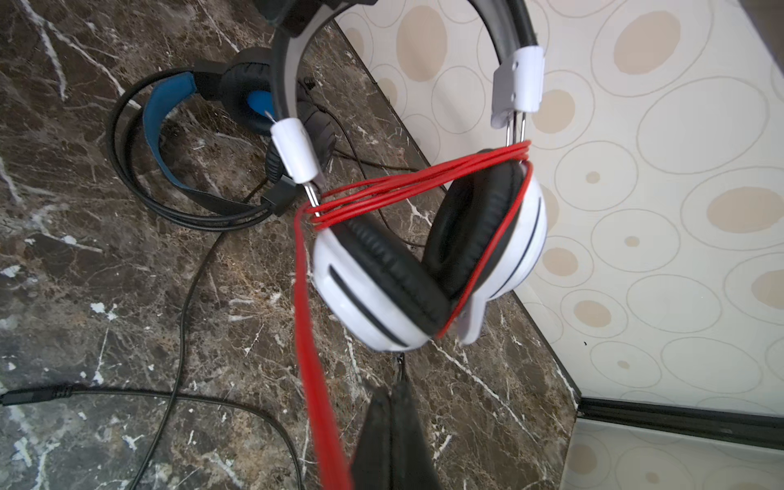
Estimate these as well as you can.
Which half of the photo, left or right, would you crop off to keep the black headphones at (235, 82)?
right
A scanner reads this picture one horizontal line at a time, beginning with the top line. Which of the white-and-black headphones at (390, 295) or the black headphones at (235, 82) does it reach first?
the black headphones
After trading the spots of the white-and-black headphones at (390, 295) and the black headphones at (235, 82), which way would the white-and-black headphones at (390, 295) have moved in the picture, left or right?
left
